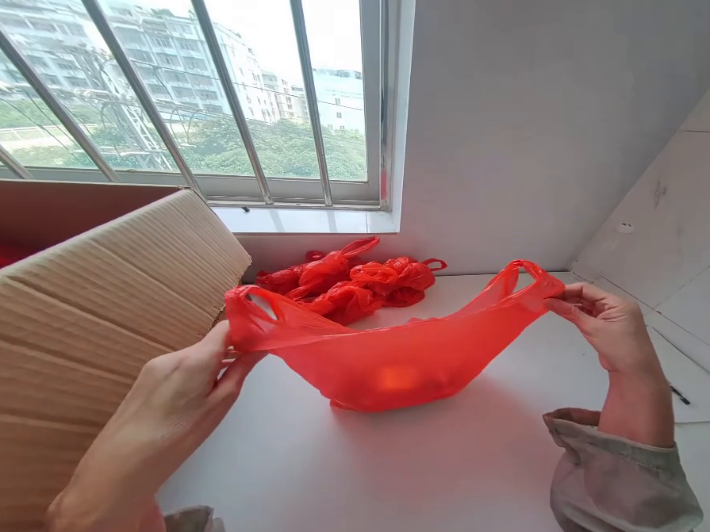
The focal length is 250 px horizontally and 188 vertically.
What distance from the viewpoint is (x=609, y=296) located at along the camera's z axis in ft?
0.59

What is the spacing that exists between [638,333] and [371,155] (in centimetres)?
63.9

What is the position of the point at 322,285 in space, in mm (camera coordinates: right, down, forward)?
(-58, 51, 518)

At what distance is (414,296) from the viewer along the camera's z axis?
0.52 metres

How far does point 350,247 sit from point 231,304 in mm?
338

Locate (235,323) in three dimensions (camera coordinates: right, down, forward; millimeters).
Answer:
(-86, 58, 221)

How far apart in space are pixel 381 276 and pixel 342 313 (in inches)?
4.36

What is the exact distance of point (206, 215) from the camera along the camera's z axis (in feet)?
1.32

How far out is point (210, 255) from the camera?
1.269 feet

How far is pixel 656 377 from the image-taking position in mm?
142

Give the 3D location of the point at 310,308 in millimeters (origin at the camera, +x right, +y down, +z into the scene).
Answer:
(-68, 93, 449)

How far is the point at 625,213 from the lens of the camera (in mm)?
417

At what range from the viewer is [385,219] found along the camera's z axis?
2.013ft

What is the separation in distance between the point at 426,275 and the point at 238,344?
0.34 m

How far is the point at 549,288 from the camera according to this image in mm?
196

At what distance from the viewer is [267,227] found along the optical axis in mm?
725
